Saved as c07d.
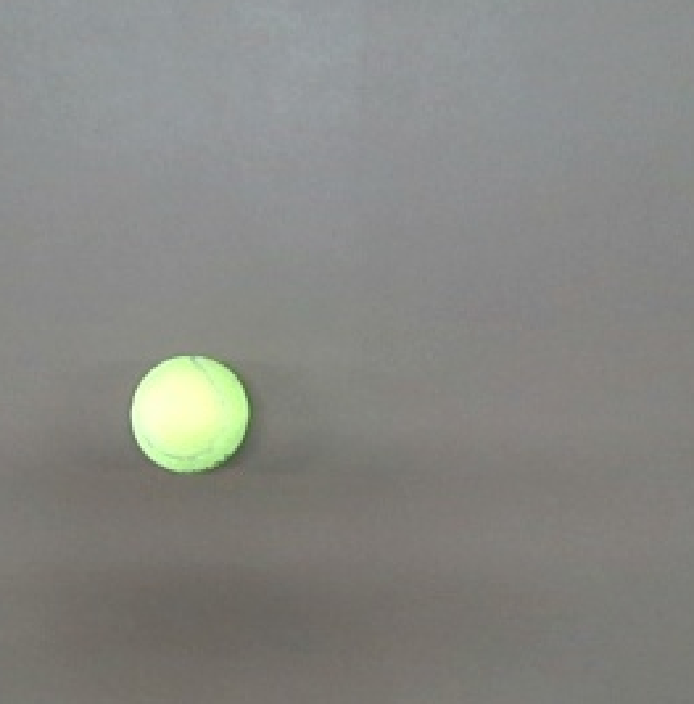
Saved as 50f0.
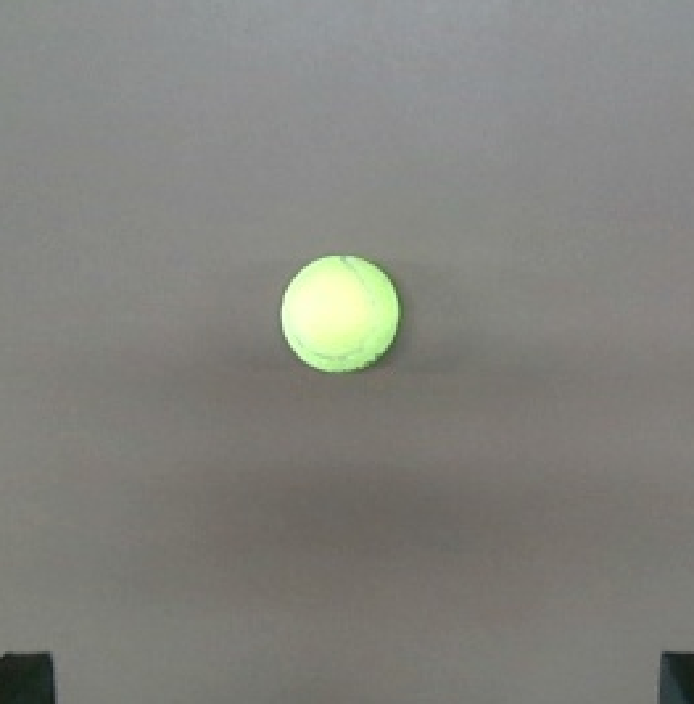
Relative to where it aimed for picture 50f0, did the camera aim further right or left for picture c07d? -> right
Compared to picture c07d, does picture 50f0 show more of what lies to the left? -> yes
